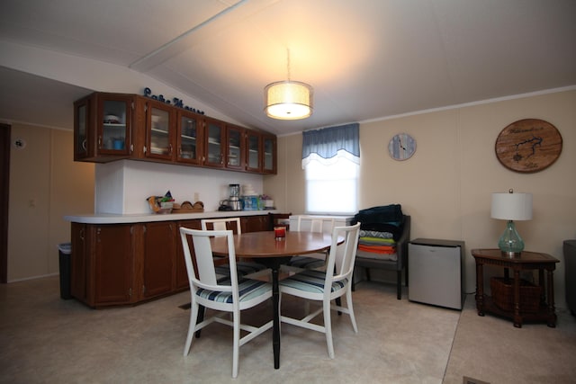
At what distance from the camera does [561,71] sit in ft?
8.31

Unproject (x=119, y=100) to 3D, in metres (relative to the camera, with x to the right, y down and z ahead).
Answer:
(-1.81, -0.98, 3.00)

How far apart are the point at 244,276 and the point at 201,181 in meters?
2.02

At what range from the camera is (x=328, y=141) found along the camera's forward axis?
164 inches

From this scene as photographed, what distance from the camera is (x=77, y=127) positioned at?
126 inches

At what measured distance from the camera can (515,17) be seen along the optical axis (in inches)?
79.0

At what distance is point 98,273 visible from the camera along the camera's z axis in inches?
109

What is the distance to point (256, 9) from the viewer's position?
2191 millimetres

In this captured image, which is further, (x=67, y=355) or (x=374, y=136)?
(x=374, y=136)

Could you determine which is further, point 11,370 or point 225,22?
point 225,22

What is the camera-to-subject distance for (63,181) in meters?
4.18

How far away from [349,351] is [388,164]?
2491mm

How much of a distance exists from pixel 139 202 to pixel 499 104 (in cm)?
423

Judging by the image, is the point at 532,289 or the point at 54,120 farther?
the point at 54,120

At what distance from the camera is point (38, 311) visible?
8.93 feet

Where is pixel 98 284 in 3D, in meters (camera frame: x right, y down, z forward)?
(-1.87, 0.91, 2.76)

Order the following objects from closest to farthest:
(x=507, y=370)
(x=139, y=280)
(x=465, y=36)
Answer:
1. (x=507, y=370)
2. (x=465, y=36)
3. (x=139, y=280)

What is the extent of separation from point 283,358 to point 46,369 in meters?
1.52

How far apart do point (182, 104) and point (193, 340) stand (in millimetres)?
2788

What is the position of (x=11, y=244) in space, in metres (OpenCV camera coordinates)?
(-3.68, 0.69, 3.73)

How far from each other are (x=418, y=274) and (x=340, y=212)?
1463 millimetres

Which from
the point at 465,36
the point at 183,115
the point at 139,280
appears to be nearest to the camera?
the point at 465,36

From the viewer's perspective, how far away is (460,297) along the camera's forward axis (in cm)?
272
